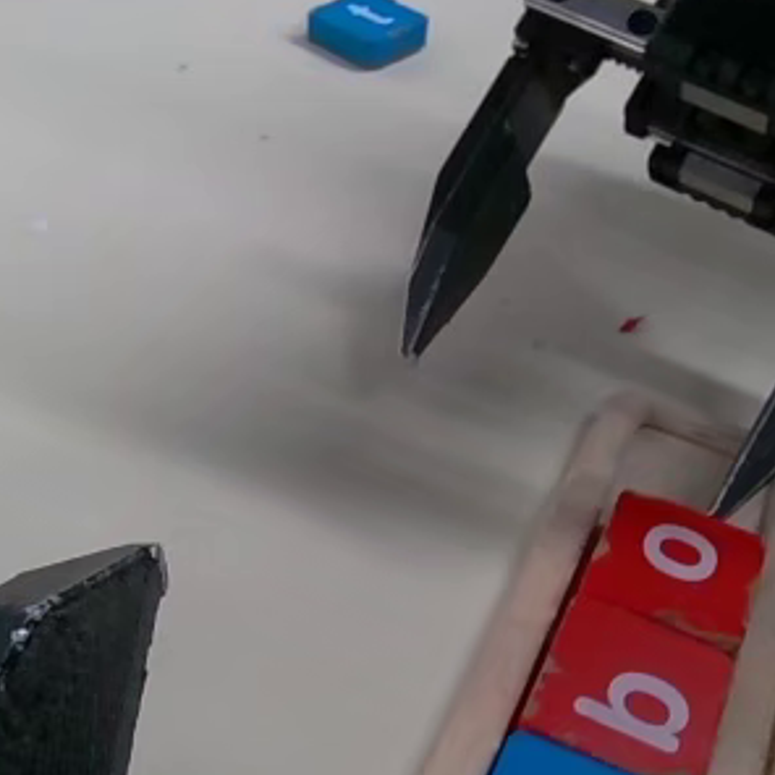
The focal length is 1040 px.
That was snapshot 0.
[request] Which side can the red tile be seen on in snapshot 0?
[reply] right
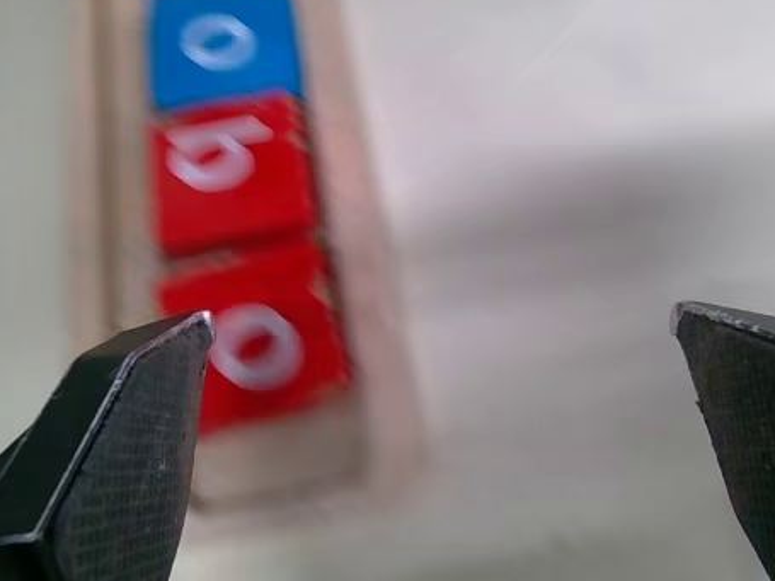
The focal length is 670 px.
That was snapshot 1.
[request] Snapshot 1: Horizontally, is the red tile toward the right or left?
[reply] left
